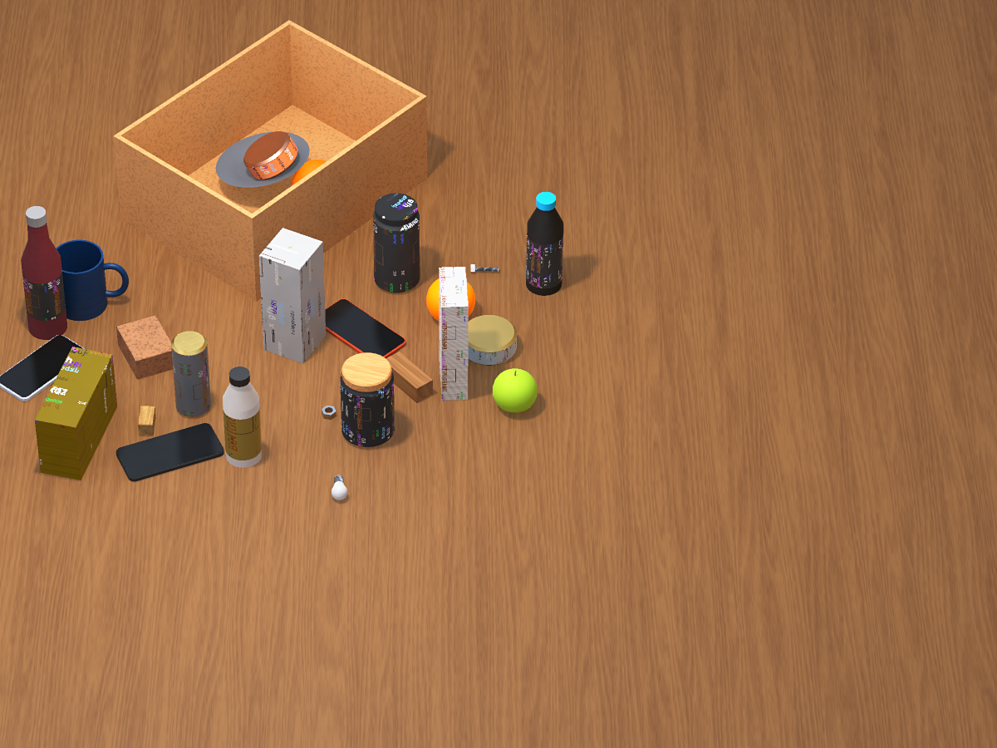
What's the camera depth reading for the bottle at (242, 420)? Give it in m. A rough figure will do. Reply in plain English.
Approximately 5.0 meters.
how far between pixel (66, 330) and the jar at (396, 243)
Give it in m. A rough figure will do. Reply in plain English.
About 0.5 meters.
distance from the can at (491, 340) to the bottle at (242, 420)? Give it in m. A rough figure will do. Reply in plain English.
~0.4 meters
How far is pixel (288, 312) located from pixel (515, 335)? Give it in m. A rough figure will do. Reply in plain English.
0.3 meters or so.
Find the real distance, not the image one, between pixel (58, 450) and pixel (188, 113). Give it in m. A rough figure will do. Reply in plain English.
Roughly 0.7 meters in a straight line.
In this picture, how far from the camera is the jar at (396, 243)? Give it in m. A rough figure will do. Reply in plain English.
It's about 5.3 meters away.
Depth to the can at (491, 340), please. Give it in m. A rough figure will do. Reply in plain English.
Close to 5.2 meters.
